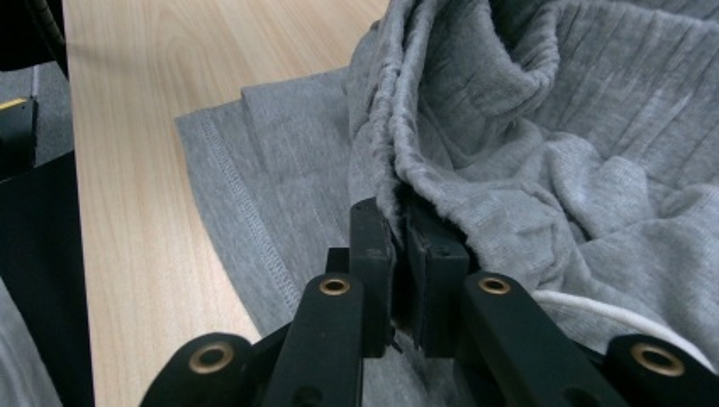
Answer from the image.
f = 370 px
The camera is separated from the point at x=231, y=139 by 194mm.
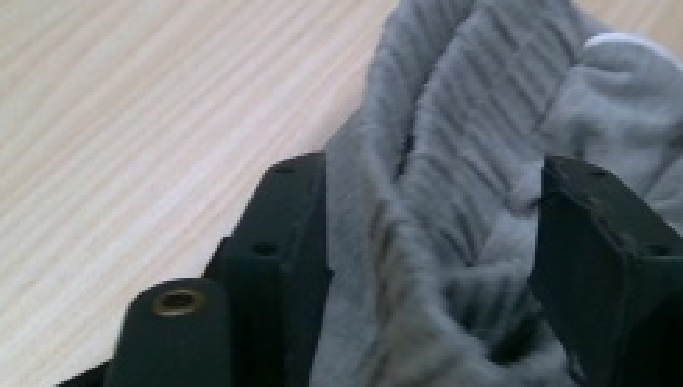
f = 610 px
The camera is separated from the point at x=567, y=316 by 91mm.
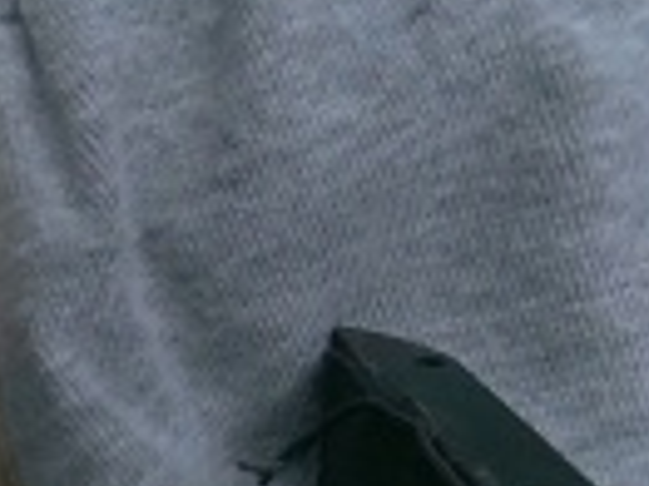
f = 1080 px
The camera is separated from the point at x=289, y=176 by 100mm.
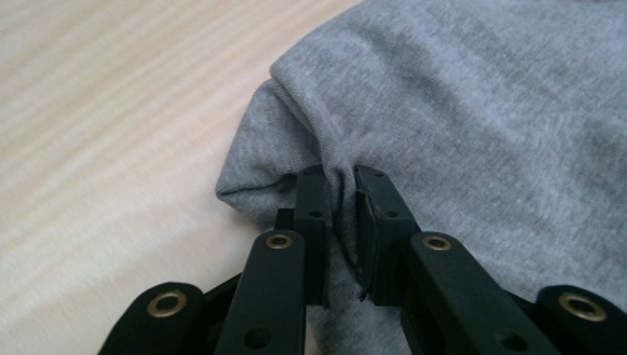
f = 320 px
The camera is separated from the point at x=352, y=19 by 131mm.
